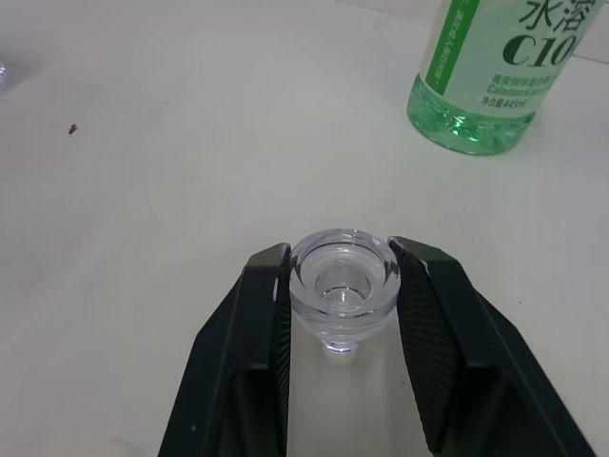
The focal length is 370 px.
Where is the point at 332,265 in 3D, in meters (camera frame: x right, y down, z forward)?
(0.007, 0.011, 0.101)

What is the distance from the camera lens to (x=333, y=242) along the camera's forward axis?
0.10 metres

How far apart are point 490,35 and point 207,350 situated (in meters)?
0.16

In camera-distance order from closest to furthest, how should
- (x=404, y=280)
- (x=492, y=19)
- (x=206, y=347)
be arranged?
1. (x=206, y=347)
2. (x=404, y=280)
3. (x=492, y=19)

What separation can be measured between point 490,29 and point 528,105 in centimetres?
4.2

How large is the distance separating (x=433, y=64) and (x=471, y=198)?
0.07m

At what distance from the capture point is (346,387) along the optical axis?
0.343 ft

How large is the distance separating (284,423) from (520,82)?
163 millimetres

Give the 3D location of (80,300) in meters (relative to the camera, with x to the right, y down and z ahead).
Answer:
(-0.070, 0.024, 0.116)

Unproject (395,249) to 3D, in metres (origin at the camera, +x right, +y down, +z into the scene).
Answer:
(0.023, 0.007, 0.096)

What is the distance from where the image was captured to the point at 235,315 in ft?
0.22

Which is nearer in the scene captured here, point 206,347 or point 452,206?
point 206,347

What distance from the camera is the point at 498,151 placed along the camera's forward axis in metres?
0.18

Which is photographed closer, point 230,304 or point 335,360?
point 230,304

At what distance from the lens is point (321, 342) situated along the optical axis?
0.11 m

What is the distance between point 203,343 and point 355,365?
2.29 inches

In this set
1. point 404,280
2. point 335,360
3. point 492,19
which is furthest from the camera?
point 492,19

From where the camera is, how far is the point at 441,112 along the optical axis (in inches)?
7.12

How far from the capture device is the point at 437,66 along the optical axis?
17.4 centimetres

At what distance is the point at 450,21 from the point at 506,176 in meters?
0.07

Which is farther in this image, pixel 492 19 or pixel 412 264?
pixel 492 19

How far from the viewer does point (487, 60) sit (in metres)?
0.15

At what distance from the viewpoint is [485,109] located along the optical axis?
0.17 meters
